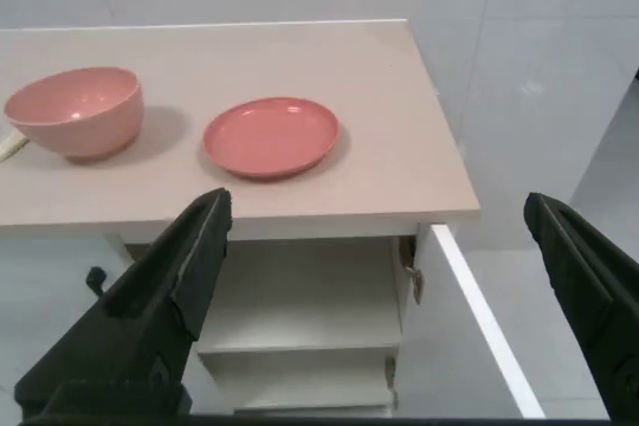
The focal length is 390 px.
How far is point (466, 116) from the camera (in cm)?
103.0
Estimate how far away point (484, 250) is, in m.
1.447
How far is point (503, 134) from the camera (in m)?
1.080
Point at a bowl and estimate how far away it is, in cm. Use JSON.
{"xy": [55, 110], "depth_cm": 49.4}
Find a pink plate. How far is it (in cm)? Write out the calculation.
Pixel: (271, 136)
Endpoints: (204, 137), (337, 137)
Size in pixels = 337 - 204 = 133 px
True size ≈ 16.8 cm
Depth = focal length · true size / size in pixels = 390 · 16.8 / 133 = 49.3 cm
